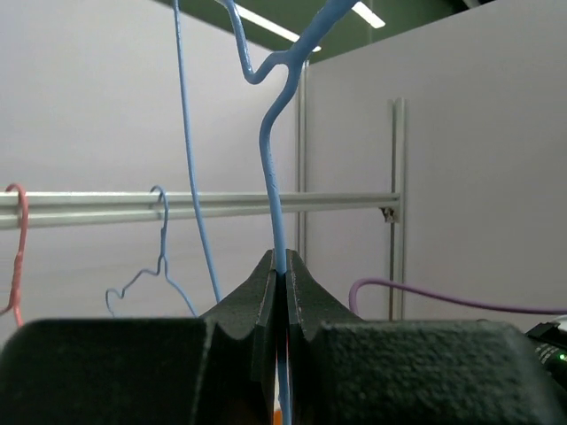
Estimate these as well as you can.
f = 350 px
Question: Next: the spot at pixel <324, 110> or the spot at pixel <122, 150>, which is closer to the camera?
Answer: the spot at pixel <122, 150>

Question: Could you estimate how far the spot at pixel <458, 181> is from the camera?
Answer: 30.5 in

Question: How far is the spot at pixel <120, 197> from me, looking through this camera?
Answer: 13.7 in

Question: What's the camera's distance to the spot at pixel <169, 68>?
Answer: 30.6 in

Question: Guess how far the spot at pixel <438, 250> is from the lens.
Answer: 32.0 in

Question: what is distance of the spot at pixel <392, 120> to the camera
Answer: 34.4 in

